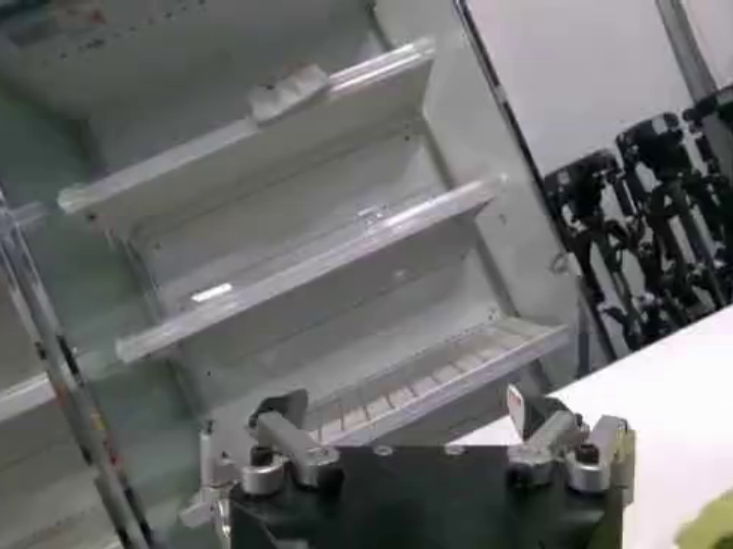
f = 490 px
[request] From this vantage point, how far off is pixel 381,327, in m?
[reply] 1.421
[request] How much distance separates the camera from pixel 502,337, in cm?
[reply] 122.4
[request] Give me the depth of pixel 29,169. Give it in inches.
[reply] 40.9
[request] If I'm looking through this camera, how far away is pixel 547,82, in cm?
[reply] 169.3
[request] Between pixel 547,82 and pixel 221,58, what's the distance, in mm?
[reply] 1076
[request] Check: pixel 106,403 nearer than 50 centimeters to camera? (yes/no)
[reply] No.
